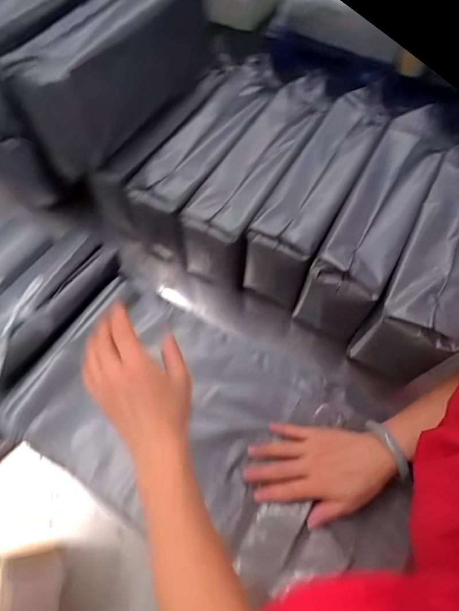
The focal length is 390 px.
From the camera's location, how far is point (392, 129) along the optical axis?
578mm

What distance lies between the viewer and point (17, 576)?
33.7 cm

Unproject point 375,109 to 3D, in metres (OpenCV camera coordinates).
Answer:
(0.219, -0.295, 0.590)

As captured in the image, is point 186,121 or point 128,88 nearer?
point 186,121

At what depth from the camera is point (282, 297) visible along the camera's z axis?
1.958 feet

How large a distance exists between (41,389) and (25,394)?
2.2 centimetres

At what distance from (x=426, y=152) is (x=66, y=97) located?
0.47 meters

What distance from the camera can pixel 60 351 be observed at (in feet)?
1.65

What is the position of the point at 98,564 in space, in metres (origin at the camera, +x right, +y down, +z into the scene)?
(-0.157, 0.312, 0.472)

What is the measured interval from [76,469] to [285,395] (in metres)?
0.27

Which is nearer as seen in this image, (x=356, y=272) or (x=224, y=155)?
(x=356, y=272)

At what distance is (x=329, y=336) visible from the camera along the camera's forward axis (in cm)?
55.2

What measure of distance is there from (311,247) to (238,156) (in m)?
0.18

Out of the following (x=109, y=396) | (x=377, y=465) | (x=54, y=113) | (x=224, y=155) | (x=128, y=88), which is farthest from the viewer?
(x=128, y=88)

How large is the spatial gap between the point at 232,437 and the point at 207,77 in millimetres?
556

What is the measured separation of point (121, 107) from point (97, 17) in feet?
0.86

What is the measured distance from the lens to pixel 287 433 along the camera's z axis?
47.8 cm

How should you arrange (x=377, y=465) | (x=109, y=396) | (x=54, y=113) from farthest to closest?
1. (x=54, y=113)
2. (x=377, y=465)
3. (x=109, y=396)

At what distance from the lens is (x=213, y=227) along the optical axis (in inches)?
19.36

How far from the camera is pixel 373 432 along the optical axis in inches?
17.67

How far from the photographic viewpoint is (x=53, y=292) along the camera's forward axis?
0.53m

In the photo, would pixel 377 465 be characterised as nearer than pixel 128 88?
Yes

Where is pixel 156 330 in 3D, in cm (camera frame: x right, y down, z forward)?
(-10.1, 3.5, 54.3)
